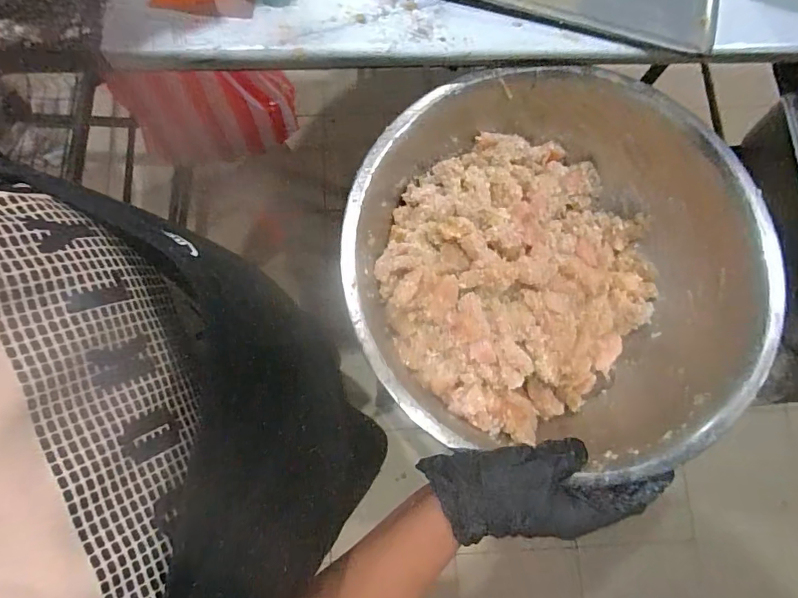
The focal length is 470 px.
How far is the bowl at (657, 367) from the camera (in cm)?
42.5
